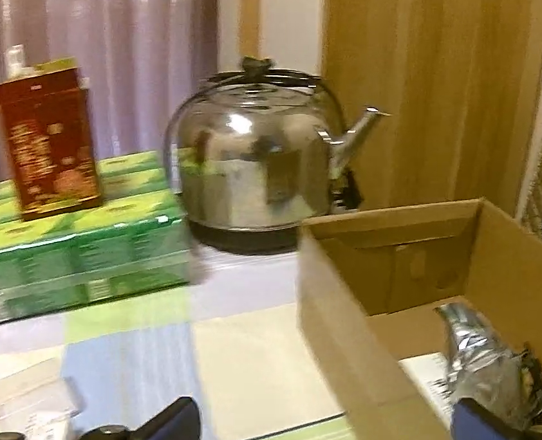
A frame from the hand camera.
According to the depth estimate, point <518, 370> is 31.0 centimeters from the camera.
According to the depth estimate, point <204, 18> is 139.0 centimeters from the camera.
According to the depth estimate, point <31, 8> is 122.5 centimeters from the camera.
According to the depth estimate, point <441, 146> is 86.3 centimeters from the camera.
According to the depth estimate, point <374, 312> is 50.6 centimeters from the camera.
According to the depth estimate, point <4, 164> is 137.2 centimeters from the camera.
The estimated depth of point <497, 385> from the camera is 30.5 centimeters.
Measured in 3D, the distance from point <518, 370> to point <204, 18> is 136.5 centimeters.
